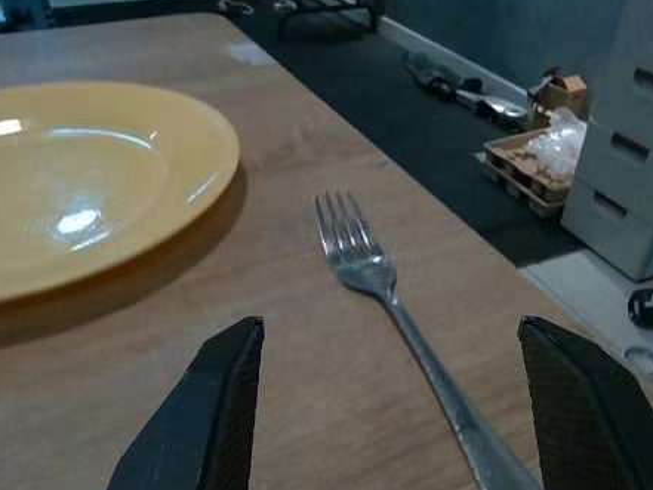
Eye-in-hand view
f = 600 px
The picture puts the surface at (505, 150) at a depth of 166 cm.
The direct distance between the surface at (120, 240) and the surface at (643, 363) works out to 115 cm.
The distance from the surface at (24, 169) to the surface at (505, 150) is 153 cm.
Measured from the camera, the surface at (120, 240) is 23 cm away.
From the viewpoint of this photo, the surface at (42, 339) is 20 cm away.
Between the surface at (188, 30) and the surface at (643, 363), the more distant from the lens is the surface at (643, 363).
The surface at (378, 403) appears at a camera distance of 18 cm.
